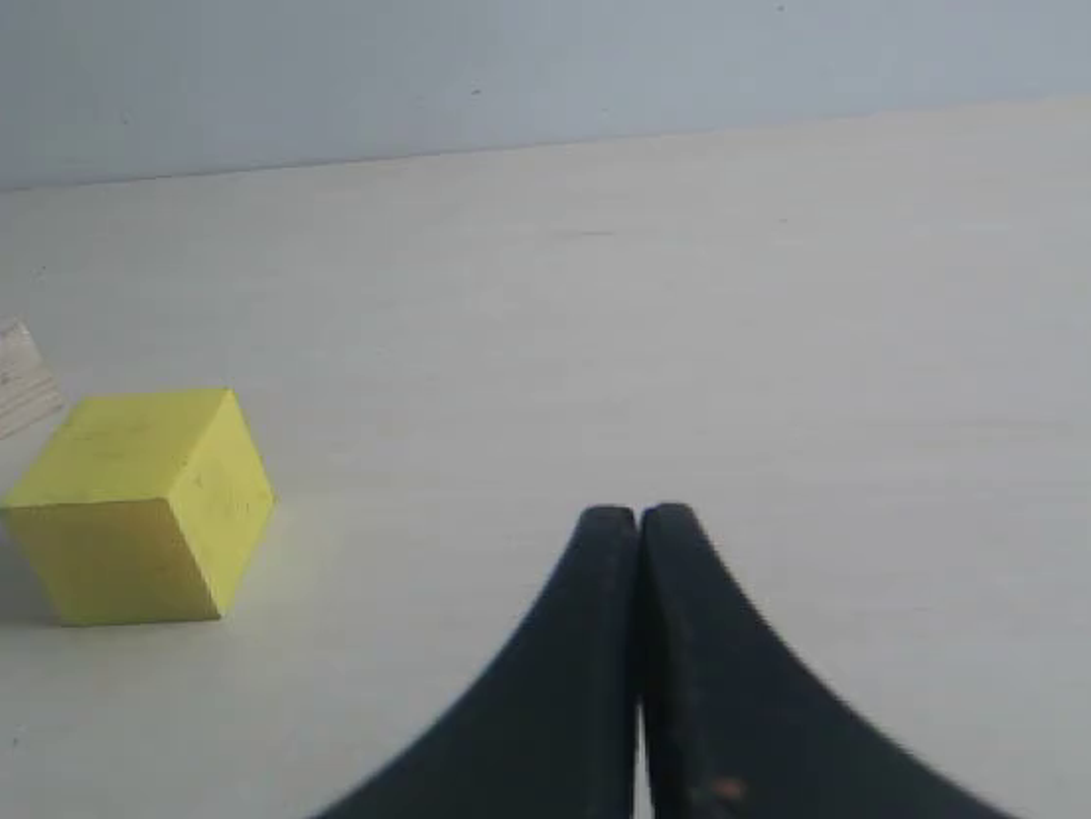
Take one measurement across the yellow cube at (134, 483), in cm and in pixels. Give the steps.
Real size ≈ 8.4 cm
Edge pixels: (129, 393), (142, 623)
Size in the image = sqrt((142 - 129)^2 + (623 - 393)^2) = 230 px
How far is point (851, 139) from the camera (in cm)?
63.6
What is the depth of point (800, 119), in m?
0.667
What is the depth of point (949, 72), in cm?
64.8
